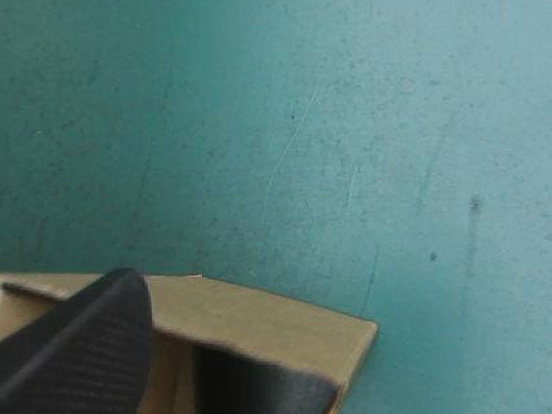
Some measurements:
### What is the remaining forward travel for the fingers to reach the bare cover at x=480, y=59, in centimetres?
Approx. 28.8 centimetres.

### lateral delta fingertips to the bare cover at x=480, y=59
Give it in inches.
Right by 2.5 inches.

